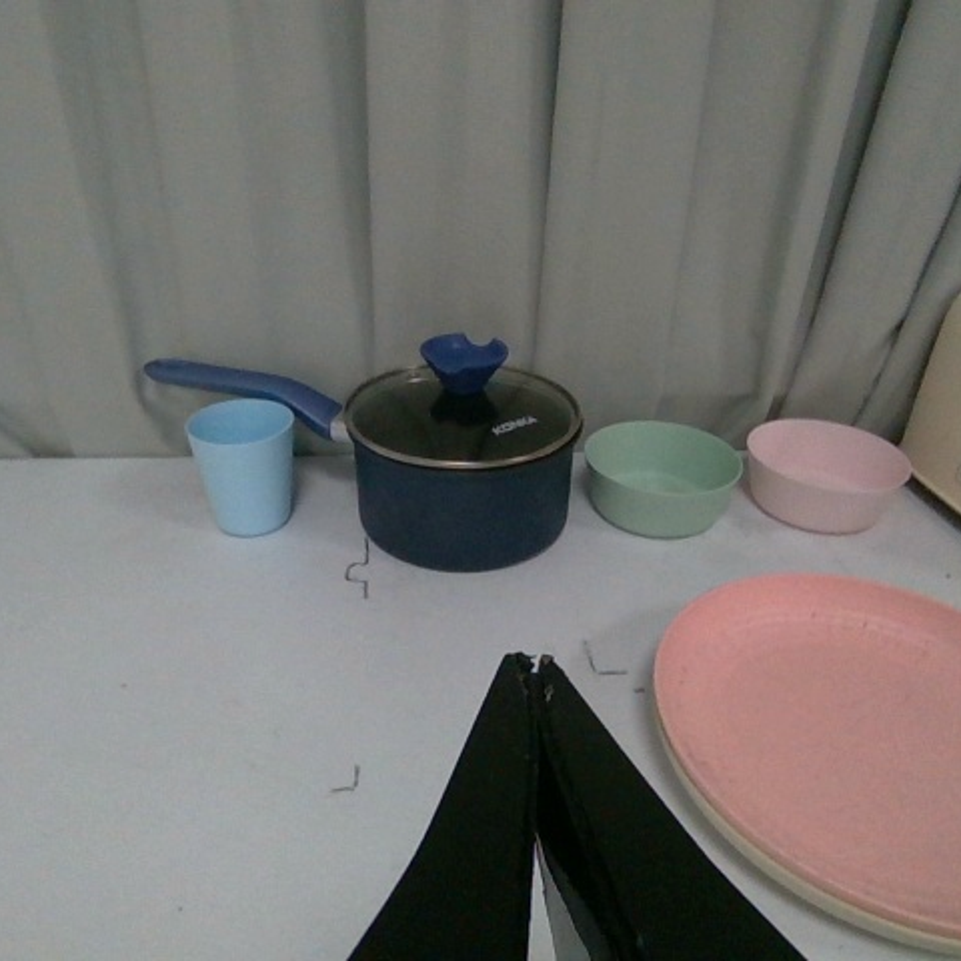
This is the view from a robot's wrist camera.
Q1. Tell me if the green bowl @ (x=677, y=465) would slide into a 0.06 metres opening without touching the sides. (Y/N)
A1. N

